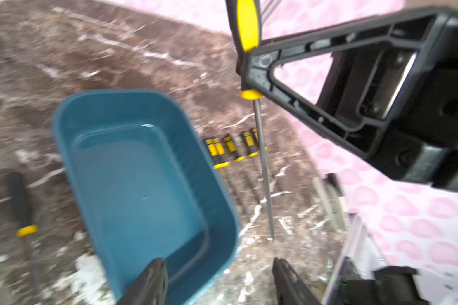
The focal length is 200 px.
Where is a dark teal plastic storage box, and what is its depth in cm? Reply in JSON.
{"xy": [139, 190], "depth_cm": 27.7}
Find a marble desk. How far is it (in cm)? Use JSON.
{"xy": [126, 44], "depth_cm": 38.5}
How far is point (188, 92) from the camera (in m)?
0.43
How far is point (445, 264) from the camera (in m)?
0.56
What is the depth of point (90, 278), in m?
0.21
